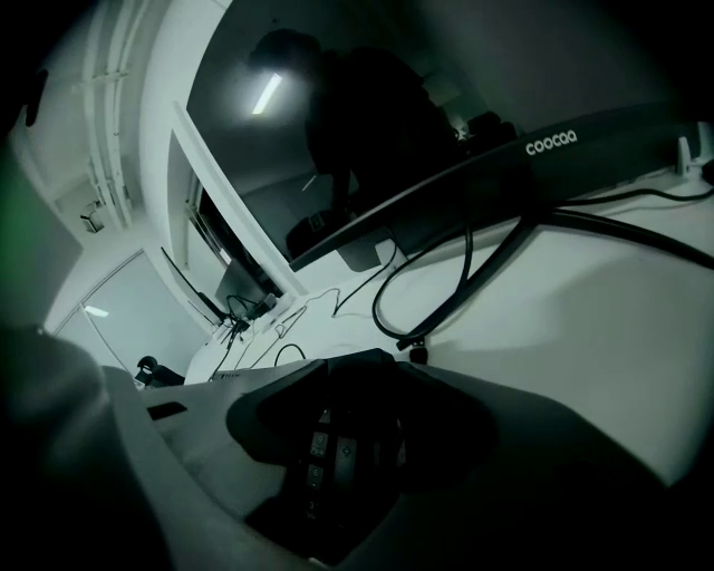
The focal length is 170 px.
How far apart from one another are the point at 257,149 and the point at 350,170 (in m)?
0.125

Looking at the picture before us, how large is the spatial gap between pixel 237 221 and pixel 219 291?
0.537m

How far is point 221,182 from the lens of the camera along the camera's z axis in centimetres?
48.7

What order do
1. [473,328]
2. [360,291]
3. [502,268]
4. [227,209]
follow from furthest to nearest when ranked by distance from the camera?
[227,209]
[360,291]
[502,268]
[473,328]

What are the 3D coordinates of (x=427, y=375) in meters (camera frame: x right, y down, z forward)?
(0.034, 0.046, 0.071)

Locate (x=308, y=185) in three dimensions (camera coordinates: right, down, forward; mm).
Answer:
(-50, -97, 158)

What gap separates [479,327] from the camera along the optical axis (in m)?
0.122

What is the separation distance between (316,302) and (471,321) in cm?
34.8

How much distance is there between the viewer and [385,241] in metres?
0.272

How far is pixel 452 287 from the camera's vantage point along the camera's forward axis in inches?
7.12

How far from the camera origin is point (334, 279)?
532mm

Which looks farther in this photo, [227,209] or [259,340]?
[227,209]

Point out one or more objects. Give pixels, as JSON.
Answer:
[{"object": "keyboard", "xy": [319, 447]}]

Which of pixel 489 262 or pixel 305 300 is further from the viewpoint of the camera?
pixel 305 300

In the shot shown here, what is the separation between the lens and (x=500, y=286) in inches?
5.35

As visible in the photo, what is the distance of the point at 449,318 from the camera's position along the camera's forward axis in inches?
5.85

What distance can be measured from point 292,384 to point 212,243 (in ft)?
5.459

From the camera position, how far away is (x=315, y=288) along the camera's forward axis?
61.8 centimetres
